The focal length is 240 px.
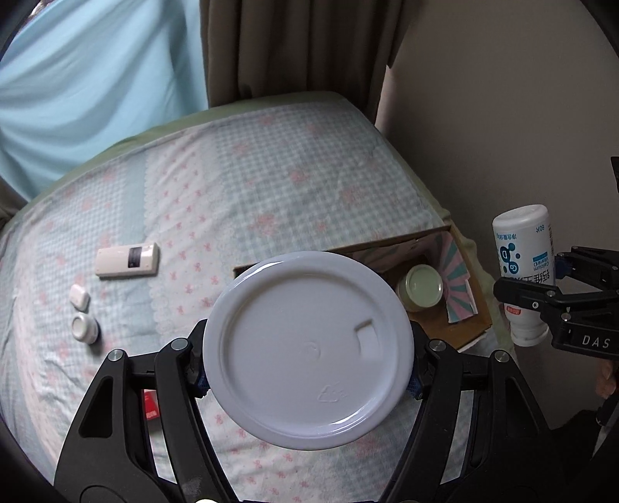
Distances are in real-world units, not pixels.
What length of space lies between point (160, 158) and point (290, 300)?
1.864 ft

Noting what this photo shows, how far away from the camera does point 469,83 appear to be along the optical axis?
1.284 ft

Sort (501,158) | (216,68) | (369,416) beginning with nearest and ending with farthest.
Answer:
(369,416), (501,158), (216,68)

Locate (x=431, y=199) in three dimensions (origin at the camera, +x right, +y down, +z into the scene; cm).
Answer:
(27.2, -8.4, 48.3)

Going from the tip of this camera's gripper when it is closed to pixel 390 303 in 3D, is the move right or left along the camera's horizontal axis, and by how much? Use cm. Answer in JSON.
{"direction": "right", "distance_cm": 2.6}

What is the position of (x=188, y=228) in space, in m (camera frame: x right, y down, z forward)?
(-0.221, -0.015, 0.395)

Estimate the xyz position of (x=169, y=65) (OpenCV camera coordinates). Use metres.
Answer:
(-0.480, -0.586, 0.548)

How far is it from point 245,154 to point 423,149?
1.733 ft

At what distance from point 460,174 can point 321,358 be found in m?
0.67

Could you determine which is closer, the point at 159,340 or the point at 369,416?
the point at 369,416

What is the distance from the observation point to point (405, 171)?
1.631ft

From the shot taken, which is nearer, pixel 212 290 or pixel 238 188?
pixel 212 290

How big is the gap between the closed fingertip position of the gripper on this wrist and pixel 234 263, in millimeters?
273

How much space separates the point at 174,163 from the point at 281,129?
267 mm

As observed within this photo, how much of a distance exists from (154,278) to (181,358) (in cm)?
36.5

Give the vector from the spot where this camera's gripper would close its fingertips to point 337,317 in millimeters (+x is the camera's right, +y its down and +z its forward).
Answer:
(9, -10, -60)

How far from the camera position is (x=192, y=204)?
0.42 meters

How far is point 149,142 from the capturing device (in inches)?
18.69

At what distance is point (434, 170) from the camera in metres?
0.64

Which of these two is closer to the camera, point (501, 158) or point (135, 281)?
point (135, 281)

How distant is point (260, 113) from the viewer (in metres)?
0.55

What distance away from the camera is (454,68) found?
406 millimetres

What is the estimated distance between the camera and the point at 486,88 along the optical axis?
1.161 feet

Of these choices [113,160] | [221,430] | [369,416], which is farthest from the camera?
[113,160]

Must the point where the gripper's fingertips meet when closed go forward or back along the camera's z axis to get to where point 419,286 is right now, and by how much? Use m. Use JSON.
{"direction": "forward", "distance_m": 0.198}

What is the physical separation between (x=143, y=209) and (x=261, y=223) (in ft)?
0.86

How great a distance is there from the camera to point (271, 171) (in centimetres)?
46.8
